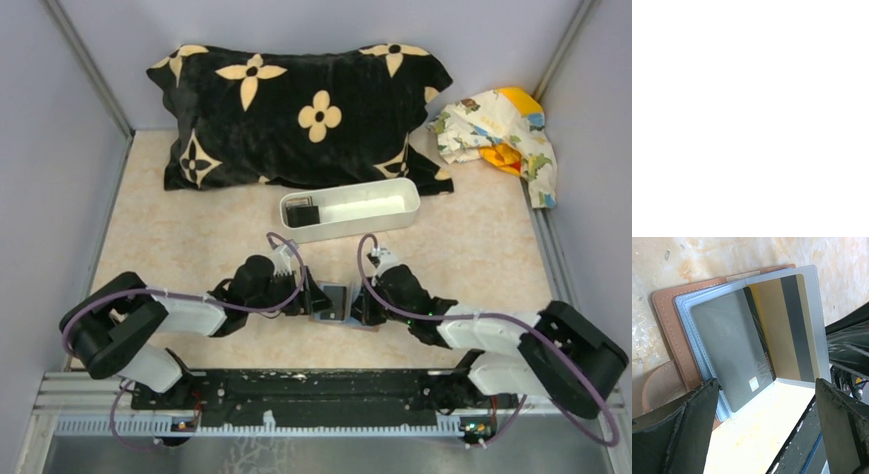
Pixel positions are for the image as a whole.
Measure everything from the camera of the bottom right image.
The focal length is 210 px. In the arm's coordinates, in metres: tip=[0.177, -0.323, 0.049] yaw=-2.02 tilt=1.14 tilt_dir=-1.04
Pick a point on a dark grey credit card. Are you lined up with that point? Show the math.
Dark grey credit card: at (729, 348)
Going straight down, the gripper lands at: (739, 379)
Offset right in the image ~ -0.011 m
Offset up in the image ~ 0.025 m
Image right, in the arm's axes = (cos(yaw), sin(yaw)) = (cos(-2.02), sin(-2.02)) = (-0.434, -0.901)
Image up, in the arm's axes = (-sin(yaw), cos(yaw)) = (0.901, -0.434)
Move = offset right * image right + offset up * image up = -0.011 * (-0.434, -0.901) + 0.025 * (0.901, -0.434) = (0.027, -0.001) m
Target = tip + move = (0.177, -0.323) + (0.027, -0.001) = (0.204, -0.324) m
Distance to move = sqrt(0.027**2 + (-0.001)**2) = 0.027 m
Lined up (within 0.02 m)? 0.027 >= 0.02, so no
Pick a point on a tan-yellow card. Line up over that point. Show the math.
Tan-yellow card: at (771, 321)
Going straight down, the gripper lands at: (739, 379)
Offset right in the image ~ 0.022 m
Offset up in the image ~ 0.047 m
Image right, in the arm's axes = (cos(yaw), sin(yaw)) = (cos(-2.02), sin(-2.02)) = (-0.434, -0.901)
Image up, in the arm's axes = (-sin(yaw), cos(yaw)) = (0.901, -0.434)
Move = offset right * image right + offset up * image up = 0.022 * (-0.434, -0.901) + 0.047 * (0.901, -0.434) = (0.033, -0.040) m
Target = tip + move = (0.177, -0.323) + (0.033, -0.040) = (0.210, -0.363) m
Distance to move = sqrt(0.033**2 + (-0.040)**2) = 0.052 m
Lined up already (within 0.02 m)? 0.052 >= 0.02, so no
